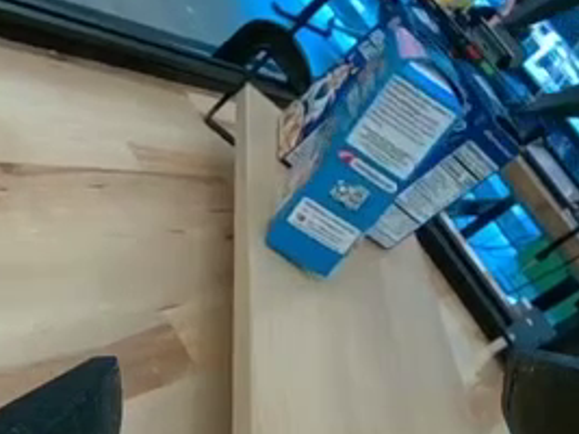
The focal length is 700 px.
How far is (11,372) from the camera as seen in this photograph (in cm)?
27.5

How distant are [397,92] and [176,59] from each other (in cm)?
26.2

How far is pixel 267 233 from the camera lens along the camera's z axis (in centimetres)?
40.6

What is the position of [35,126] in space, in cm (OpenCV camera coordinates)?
(-14.4, -5.1, 39.3)

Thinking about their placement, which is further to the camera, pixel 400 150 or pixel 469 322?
pixel 469 322

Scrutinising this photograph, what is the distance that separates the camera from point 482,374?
682mm

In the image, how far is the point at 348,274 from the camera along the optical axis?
0.453m

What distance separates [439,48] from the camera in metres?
0.437

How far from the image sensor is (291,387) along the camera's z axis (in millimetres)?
320

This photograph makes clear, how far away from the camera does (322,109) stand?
19.38 inches

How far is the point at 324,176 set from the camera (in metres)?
0.383

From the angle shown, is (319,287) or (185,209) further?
(185,209)

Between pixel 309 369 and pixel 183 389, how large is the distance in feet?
0.212

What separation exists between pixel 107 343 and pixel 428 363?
223 millimetres

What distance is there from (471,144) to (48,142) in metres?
0.274

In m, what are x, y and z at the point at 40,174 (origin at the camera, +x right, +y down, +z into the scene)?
(-0.134, -0.022, 0.371)

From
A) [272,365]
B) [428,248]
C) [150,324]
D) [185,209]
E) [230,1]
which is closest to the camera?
[272,365]

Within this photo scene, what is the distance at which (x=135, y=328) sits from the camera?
350mm

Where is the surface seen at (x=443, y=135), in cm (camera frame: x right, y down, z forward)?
(7.6, -4.0, 36.0)

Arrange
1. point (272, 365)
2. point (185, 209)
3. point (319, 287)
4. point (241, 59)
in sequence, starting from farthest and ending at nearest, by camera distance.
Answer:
point (241, 59)
point (185, 209)
point (319, 287)
point (272, 365)

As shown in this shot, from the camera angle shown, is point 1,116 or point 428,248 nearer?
point 1,116

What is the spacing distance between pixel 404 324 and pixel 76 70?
27.6 cm
